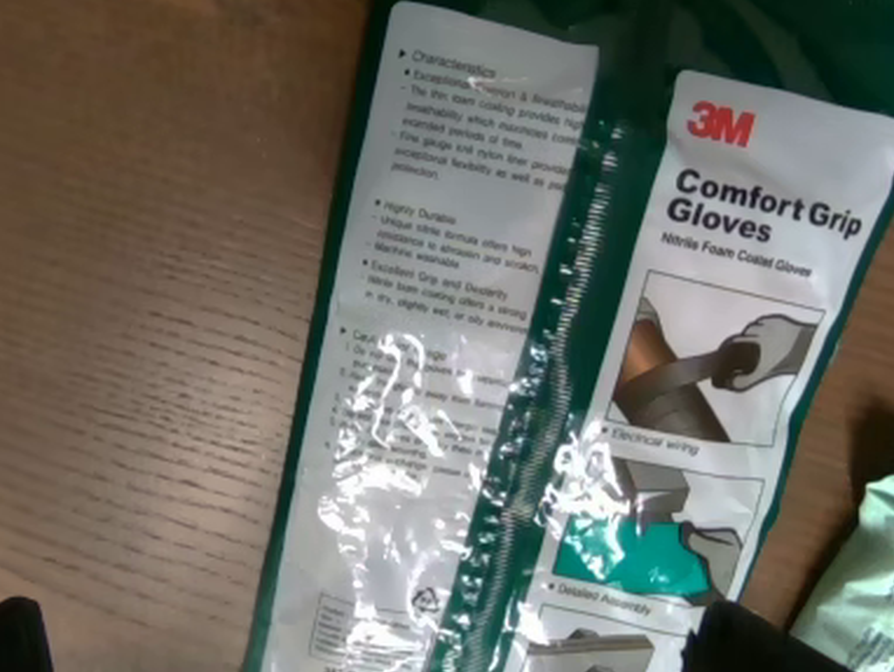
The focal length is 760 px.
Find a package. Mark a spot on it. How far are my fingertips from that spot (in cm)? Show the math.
Where the fingertips would meet: at (354, 642), depth ≈ 9.5 cm
Package: at (644, 118), depth ≈ 17.8 cm
Ahead = object depth - fingertip depth = 17.8 - 9.5 = 8.3 cm
Right of the fingertips ≈ 6.7 cm
Down from the fingertips ≈ -9.4 cm
Total distance = √(ahead² + right² + down²) = √(8.3² + 6.7² + (-9.4)²) = 14.2 cm
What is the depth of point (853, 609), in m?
0.202
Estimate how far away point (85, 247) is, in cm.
20.7
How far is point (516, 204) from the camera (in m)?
0.183
